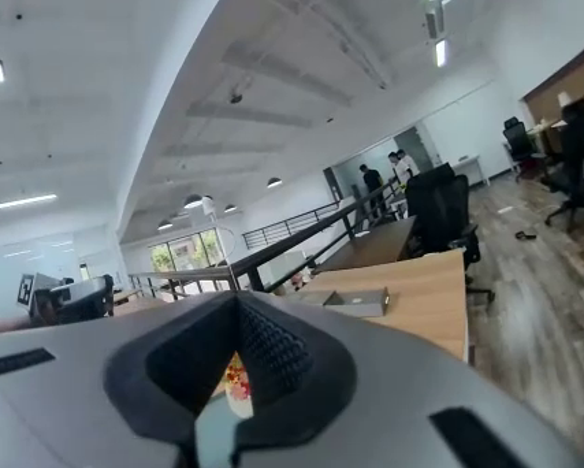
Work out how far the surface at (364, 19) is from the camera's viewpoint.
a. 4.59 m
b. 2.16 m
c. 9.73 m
b. 2.16 m

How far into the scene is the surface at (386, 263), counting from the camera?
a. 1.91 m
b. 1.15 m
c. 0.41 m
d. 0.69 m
b. 1.15 m

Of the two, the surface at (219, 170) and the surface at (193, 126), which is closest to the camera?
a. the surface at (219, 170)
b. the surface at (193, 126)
b. the surface at (193, 126)

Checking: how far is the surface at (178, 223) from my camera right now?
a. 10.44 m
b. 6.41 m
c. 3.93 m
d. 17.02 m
b. 6.41 m

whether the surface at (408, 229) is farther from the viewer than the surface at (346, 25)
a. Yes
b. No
b. No

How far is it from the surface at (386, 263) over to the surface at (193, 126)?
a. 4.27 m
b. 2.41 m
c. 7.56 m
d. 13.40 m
a. 4.27 m

